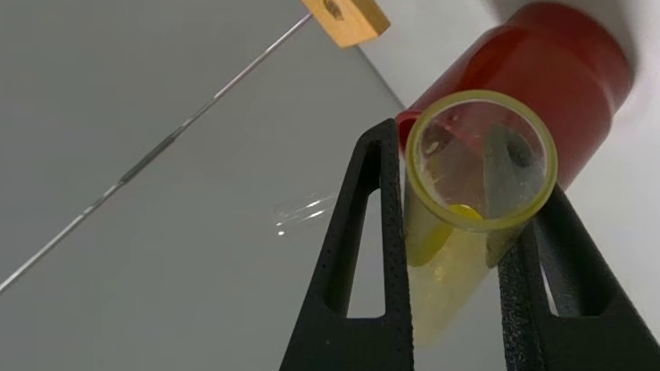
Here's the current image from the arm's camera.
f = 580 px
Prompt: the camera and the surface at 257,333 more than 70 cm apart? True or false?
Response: False.

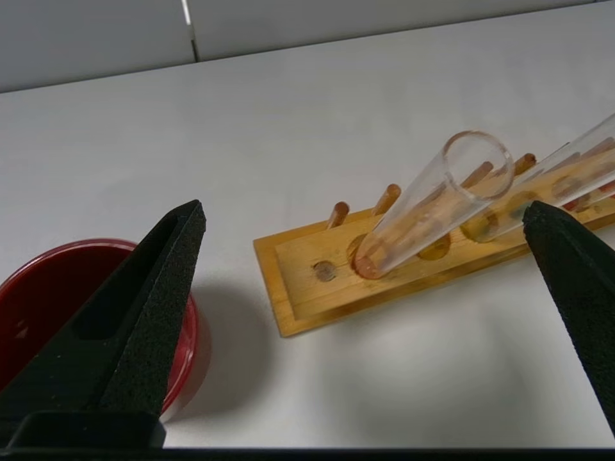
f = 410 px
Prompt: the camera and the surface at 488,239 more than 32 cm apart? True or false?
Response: False.

